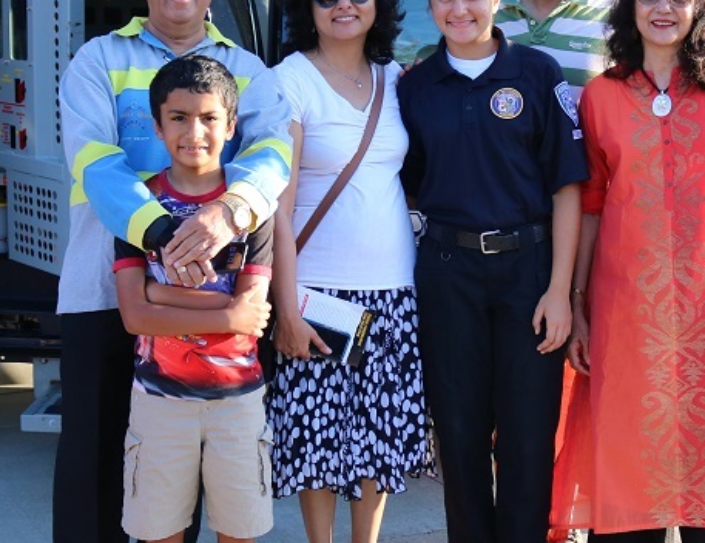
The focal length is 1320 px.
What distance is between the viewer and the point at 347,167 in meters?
3.34

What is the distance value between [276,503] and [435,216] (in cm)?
154

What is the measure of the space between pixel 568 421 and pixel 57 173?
6.62 feet

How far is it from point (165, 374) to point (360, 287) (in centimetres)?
60

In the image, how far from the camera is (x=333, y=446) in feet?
11.2

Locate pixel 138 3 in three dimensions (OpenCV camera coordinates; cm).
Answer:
(-96, -119, 592)

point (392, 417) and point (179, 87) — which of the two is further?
point (392, 417)

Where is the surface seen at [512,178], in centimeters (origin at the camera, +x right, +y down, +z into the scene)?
(40, -23, 329)

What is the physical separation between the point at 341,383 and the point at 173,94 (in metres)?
0.91

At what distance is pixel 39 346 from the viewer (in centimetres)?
468

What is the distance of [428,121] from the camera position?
334cm

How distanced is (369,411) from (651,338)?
74 cm

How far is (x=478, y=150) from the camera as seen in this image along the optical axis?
10.8 feet

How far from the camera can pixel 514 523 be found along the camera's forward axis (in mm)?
3447

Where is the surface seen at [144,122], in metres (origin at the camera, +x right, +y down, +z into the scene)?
(-0.48, -0.35, 3.09)

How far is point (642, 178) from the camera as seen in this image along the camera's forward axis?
3.29 meters

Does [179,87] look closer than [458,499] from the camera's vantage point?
Yes

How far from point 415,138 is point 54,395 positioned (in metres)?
1.96

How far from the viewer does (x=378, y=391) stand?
135 inches

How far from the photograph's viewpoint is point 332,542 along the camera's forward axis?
3.86 meters

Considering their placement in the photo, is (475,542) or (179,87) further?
(475,542)
